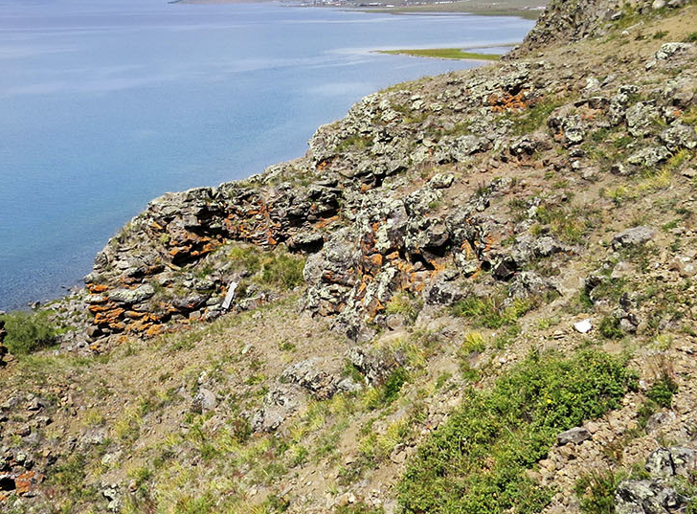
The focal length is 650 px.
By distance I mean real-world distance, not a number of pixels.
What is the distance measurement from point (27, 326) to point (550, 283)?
29.4 metres

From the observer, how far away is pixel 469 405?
17.2m

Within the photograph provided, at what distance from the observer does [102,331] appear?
34193 mm

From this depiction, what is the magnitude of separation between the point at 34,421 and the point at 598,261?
68.7 ft

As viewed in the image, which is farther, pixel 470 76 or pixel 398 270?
pixel 470 76

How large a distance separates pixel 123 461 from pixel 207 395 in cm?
387

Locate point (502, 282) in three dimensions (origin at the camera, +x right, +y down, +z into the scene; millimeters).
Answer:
(5140, 784, 23450)

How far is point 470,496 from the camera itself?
1435cm

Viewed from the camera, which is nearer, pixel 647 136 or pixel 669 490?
pixel 669 490

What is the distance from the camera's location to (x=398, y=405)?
1935 centimetres

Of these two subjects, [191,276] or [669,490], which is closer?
[669,490]

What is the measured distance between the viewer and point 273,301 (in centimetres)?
3568

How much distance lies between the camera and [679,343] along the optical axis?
16.1 metres

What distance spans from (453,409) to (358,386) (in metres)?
5.16

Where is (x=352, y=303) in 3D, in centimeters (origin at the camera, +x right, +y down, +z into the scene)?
(2, 191, 2824)

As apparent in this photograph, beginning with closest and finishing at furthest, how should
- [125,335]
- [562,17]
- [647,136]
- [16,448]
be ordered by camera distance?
1. [16,448]
2. [647,136]
3. [125,335]
4. [562,17]

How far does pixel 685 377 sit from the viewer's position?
15.0m

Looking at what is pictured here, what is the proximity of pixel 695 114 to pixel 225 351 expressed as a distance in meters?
21.3

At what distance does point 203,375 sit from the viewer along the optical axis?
88.6ft

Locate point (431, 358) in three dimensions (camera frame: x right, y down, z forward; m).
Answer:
(2.42, 3.05, 21.01)

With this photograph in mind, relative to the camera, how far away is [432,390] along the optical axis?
19.1 meters

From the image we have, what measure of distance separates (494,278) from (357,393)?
6433mm

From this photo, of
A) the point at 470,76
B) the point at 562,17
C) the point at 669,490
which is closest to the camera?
the point at 669,490
